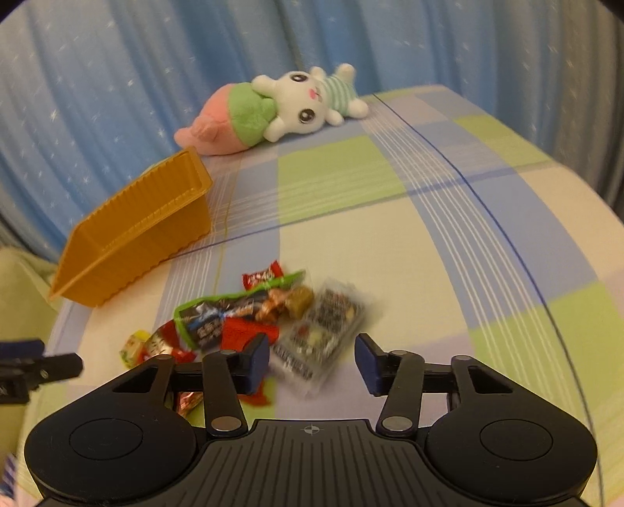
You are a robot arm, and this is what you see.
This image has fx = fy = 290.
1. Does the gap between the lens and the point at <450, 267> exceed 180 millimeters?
yes
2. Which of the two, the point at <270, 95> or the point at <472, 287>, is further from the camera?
the point at <270, 95>
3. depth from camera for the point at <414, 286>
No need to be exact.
232 millimeters
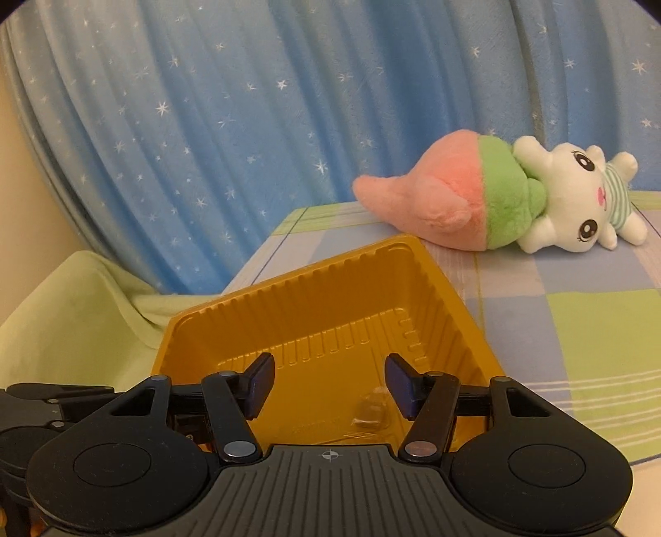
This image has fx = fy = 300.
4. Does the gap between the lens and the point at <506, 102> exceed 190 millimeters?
yes
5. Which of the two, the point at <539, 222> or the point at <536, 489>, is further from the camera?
the point at <539, 222>
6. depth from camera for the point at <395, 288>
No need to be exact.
298 millimeters
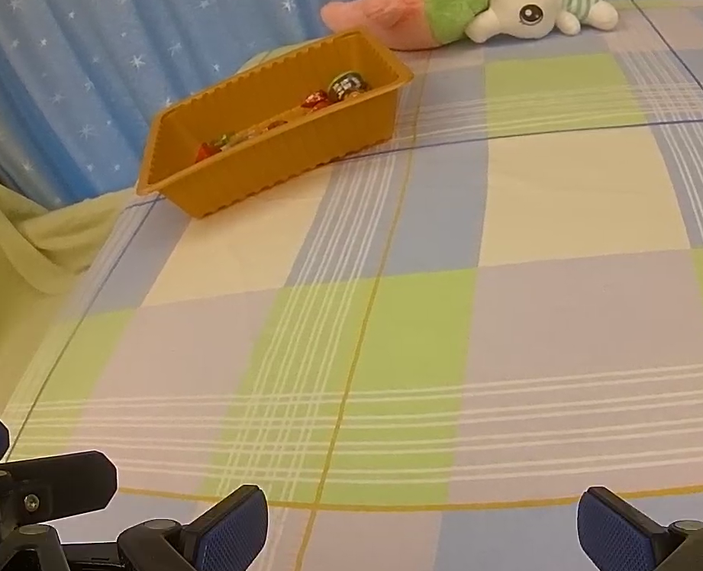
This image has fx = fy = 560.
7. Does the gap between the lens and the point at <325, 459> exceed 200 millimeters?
yes
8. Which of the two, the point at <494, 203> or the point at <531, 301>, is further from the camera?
the point at <494, 203>
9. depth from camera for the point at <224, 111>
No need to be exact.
670 millimeters
